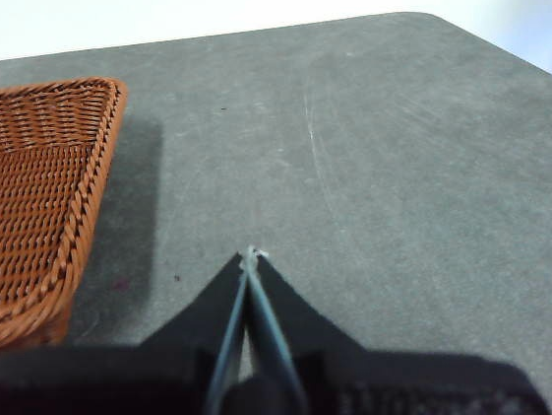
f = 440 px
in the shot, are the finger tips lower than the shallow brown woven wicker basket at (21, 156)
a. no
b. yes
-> b
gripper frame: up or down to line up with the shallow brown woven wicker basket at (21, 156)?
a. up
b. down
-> b
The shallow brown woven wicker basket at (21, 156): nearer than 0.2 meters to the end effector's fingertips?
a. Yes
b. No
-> b
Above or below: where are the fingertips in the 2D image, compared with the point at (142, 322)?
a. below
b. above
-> b
